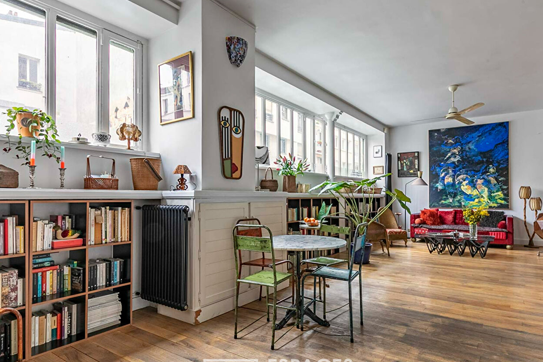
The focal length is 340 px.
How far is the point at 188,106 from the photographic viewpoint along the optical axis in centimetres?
341

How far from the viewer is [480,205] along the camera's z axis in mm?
8003

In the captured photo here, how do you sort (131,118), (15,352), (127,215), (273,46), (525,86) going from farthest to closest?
(525,86) > (273,46) > (131,118) > (127,215) > (15,352)

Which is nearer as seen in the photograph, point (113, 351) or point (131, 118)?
point (113, 351)

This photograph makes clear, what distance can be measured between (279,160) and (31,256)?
154 inches

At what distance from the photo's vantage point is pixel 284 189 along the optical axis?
5301mm

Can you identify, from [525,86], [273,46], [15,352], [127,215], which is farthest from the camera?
[525,86]

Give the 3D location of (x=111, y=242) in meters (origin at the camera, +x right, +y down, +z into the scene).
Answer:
(-1.35, 0.52, 2.99)

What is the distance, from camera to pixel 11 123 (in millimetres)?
2703

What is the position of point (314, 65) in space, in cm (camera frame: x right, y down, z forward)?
(65, -173, 512)

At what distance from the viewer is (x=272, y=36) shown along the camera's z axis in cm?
421

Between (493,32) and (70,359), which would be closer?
(70,359)

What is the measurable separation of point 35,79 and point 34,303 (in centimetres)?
184

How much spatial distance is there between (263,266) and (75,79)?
8.12 feet

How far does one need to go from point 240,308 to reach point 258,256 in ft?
1.88

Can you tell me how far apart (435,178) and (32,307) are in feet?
28.0

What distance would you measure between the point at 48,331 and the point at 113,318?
0.50m

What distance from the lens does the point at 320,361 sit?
2.37 metres

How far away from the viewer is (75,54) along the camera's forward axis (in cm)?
335

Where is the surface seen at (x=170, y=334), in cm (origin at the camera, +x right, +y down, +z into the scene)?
(-83, 128, 291)

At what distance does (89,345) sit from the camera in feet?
8.96

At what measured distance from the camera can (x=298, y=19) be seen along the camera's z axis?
12.4 feet

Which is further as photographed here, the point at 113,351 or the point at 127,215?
the point at 127,215
